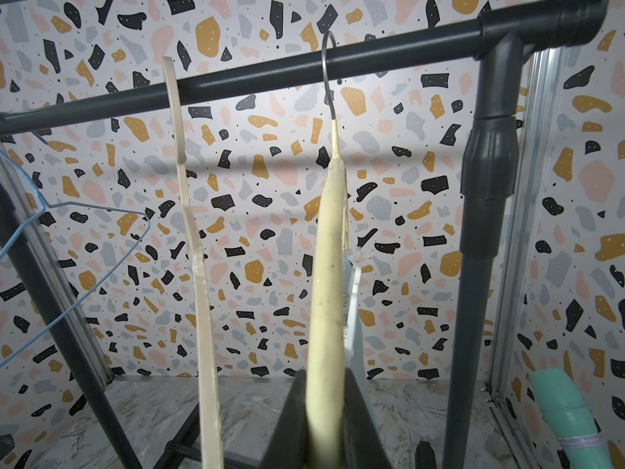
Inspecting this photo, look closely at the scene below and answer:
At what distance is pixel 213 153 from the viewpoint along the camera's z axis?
62.1 cm

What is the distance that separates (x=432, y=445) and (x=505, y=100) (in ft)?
2.253

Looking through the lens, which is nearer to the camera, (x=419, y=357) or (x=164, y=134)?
(x=164, y=134)

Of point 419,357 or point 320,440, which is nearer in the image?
point 320,440

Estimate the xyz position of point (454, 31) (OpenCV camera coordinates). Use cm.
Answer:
(8.6, -11.4, 15.3)

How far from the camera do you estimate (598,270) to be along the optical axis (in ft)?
1.315

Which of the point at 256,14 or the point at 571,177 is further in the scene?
the point at 256,14

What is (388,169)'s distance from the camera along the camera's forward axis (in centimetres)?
57.3

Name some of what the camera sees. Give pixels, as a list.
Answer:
- cream wire-hook hanger [330, 263]

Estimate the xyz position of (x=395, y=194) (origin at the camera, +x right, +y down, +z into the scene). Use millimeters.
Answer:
(190, -85, 589)

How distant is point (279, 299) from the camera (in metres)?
0.728

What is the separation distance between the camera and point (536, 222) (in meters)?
0.525

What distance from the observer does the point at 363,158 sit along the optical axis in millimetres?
575

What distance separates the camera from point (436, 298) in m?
0.656

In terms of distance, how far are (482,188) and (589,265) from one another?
1.406 ft

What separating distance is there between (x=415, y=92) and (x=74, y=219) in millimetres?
888

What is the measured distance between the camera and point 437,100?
51.6cm

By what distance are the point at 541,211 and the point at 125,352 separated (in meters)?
1.190
